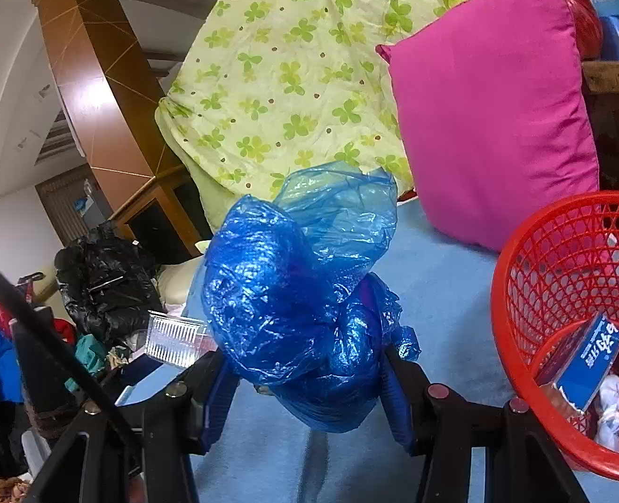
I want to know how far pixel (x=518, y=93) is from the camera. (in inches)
8.0 inches.
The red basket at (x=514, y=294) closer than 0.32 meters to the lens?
Yes.
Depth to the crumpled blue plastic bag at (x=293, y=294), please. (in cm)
8.5 centimeters.
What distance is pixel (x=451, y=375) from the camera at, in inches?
10.1 inches.
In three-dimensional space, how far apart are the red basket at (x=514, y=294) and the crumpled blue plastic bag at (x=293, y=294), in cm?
17.9 centimeters.
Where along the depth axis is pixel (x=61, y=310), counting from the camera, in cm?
73.8 centimeters.
